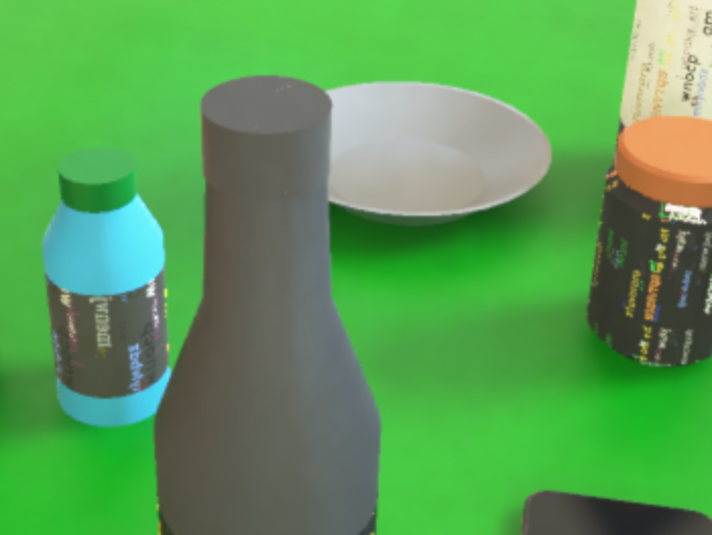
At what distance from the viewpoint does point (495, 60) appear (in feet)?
2.903

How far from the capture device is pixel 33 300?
2.095 ft

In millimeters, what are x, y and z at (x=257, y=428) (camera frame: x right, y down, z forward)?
(-24, 39, 326)

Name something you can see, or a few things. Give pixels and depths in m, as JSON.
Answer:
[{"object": "plate", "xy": [428, 151], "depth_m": 0.767}, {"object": "jar", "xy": [672, 239], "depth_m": 0.569}, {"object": "bottle", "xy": [267, 430], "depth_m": 0.326}]

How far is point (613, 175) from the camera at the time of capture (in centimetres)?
59.0

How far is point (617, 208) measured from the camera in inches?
22.88

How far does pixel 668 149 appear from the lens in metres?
0.575

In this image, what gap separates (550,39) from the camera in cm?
91.5

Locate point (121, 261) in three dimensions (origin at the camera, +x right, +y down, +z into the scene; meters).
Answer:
(-0.092, -0.002, 0.523)

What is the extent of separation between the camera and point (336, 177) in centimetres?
73.8

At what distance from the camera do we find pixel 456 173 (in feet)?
2.448

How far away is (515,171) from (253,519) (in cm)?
42.8
